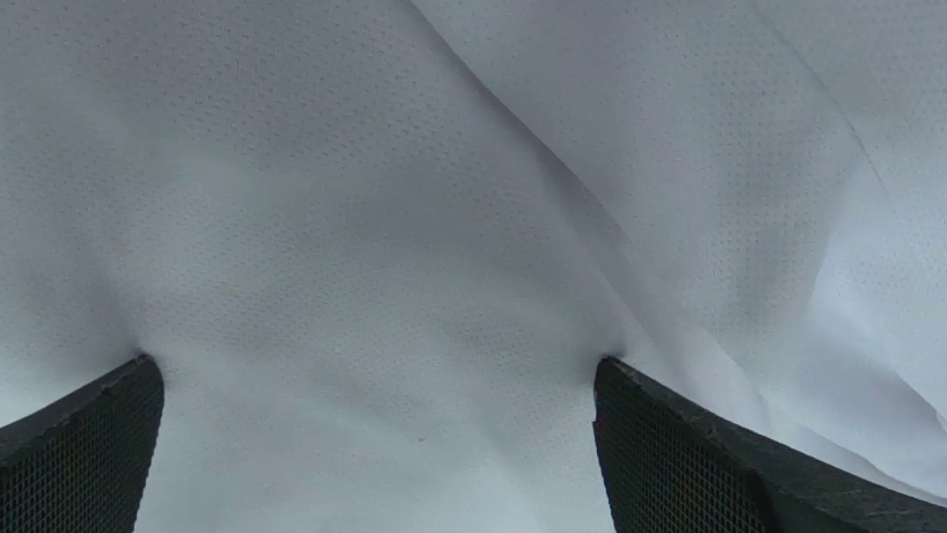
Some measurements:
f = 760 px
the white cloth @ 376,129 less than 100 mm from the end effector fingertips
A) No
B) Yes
B) Yes
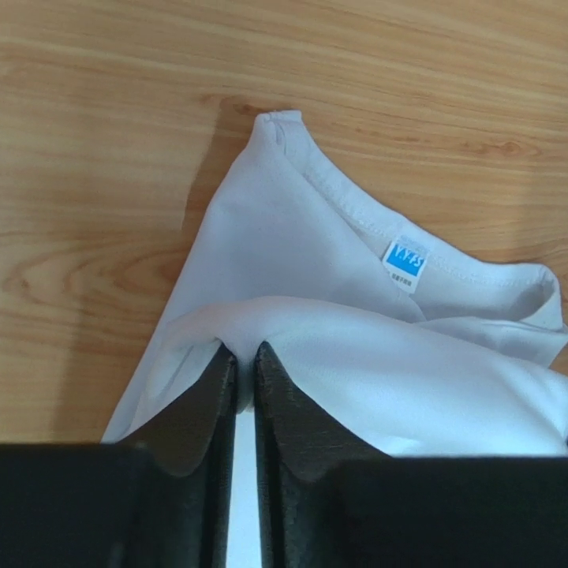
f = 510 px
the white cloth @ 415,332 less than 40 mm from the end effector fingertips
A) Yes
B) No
B) No
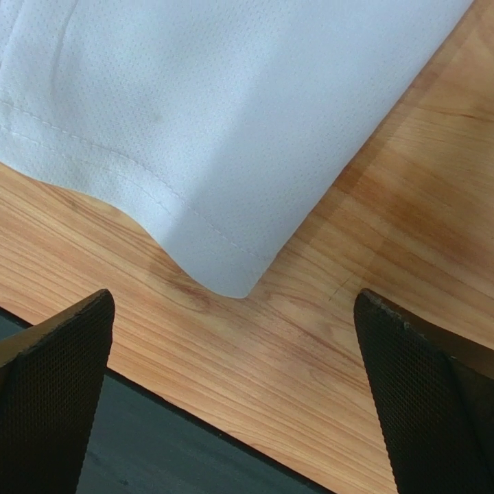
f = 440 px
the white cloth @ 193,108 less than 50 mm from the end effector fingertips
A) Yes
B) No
B) No
